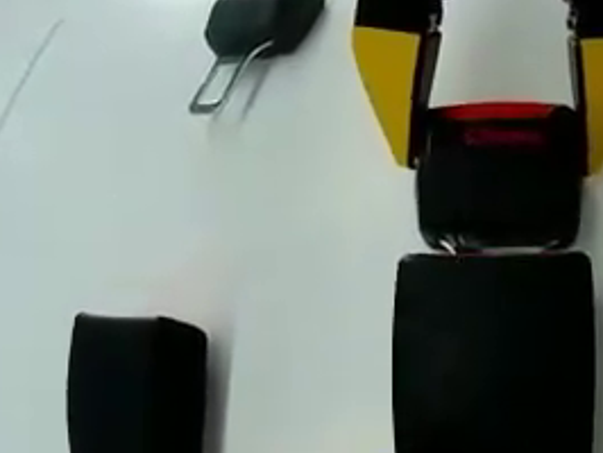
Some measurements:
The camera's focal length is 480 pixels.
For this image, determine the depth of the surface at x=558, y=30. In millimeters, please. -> 173 mm
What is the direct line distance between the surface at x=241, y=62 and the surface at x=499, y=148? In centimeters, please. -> 14.1 cm
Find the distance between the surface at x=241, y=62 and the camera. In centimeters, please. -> 22.6 cm
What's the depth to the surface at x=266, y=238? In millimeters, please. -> 183 mm
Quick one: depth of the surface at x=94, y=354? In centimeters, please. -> 15.8 cm
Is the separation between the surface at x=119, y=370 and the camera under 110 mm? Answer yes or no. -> no
